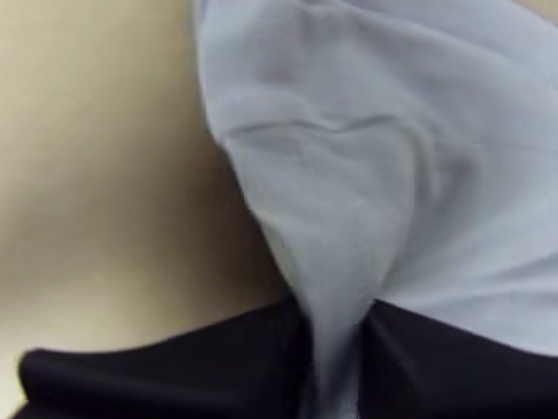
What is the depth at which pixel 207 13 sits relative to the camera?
108mm

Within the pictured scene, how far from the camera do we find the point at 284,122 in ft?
0.371

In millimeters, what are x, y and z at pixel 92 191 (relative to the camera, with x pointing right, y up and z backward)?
(-47, 4, -95)

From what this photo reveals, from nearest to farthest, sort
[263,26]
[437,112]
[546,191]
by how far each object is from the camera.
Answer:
[263,26]
[437,112]
[546,191]

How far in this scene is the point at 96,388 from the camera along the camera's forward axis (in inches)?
1.51

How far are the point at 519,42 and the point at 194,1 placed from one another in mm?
166

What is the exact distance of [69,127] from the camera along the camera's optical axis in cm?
9.3

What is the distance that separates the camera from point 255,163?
4.31 inches

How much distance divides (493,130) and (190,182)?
0.410 feet

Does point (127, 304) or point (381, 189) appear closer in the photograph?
point (127, 304)

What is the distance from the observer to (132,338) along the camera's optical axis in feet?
0.319

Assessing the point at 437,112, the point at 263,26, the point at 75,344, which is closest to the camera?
the point at 75,344

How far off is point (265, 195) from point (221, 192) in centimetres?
1.2

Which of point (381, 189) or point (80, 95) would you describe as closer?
point (80, 95)

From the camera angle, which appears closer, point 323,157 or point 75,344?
point 75,344

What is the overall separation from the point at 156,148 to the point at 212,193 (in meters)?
0.019

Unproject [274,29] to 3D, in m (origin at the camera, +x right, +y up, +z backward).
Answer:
(-0.002, 0.053, -0.113)

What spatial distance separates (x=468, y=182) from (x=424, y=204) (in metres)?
0.026

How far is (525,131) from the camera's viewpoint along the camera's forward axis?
0.545 feet

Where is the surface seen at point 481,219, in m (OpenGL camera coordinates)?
(0.078, -0.005, -0.147)

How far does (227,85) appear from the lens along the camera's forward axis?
108 mm

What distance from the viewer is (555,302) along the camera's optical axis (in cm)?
17.6

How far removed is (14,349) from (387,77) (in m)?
0.139
